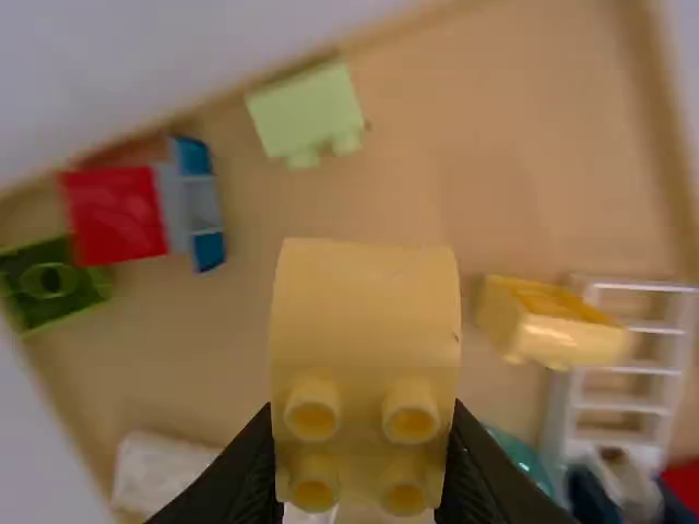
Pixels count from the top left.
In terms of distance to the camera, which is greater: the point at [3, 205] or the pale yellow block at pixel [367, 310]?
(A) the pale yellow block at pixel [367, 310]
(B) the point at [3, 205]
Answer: (B) the point at [3, 205]
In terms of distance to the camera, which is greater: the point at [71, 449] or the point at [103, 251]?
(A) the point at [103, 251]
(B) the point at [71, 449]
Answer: (B) the point at [71, 449]
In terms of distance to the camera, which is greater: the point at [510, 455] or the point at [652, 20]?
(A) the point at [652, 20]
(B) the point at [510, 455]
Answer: (B) the point at [510, 455]
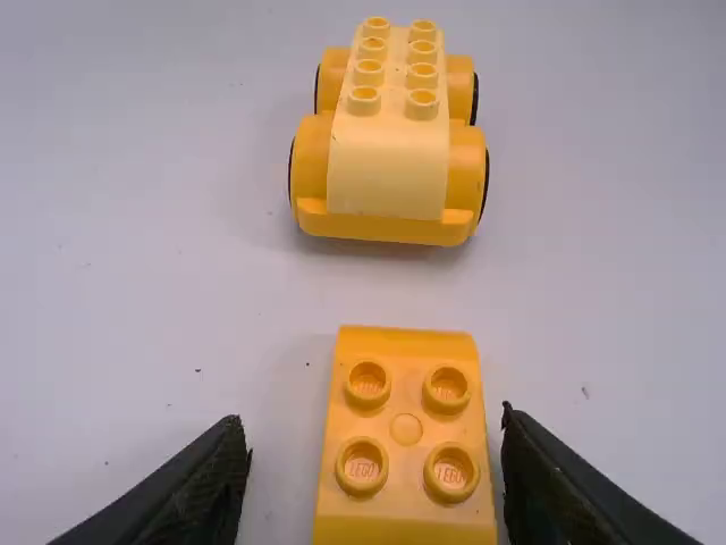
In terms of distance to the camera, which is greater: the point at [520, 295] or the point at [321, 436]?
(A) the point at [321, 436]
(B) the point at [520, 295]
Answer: (B) the point at [520, 295]
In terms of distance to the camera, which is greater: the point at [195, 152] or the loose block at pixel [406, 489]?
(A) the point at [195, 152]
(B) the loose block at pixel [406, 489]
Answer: (A) the point at [195, 152]
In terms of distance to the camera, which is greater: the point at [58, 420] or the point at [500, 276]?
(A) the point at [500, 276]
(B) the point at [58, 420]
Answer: (A) the point at [500, 276]
